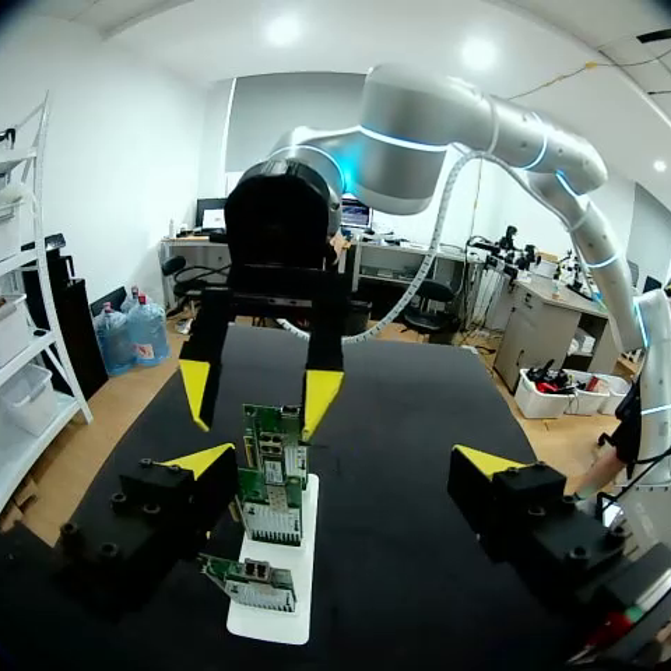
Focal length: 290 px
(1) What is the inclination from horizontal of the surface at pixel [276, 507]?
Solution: 87 degrees
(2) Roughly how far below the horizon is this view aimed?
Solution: 27 degrees
